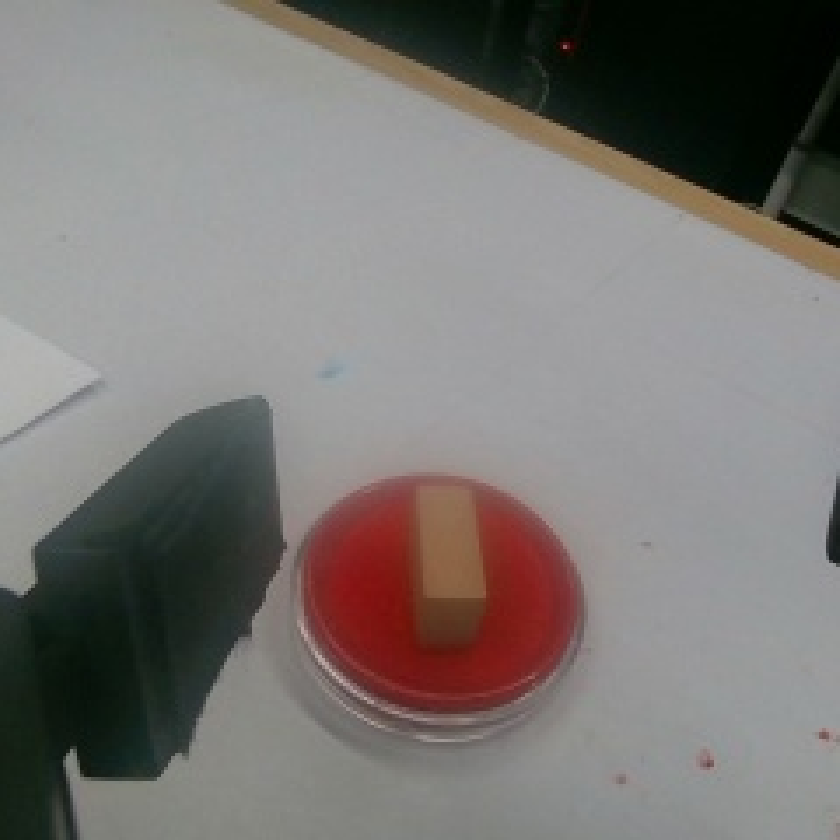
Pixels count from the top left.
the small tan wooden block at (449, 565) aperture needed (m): 0.015
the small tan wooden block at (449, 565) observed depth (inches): 7.1
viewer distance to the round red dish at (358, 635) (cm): 18.7
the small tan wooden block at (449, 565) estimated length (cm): 4.0
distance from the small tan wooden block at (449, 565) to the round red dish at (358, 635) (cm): 3.0
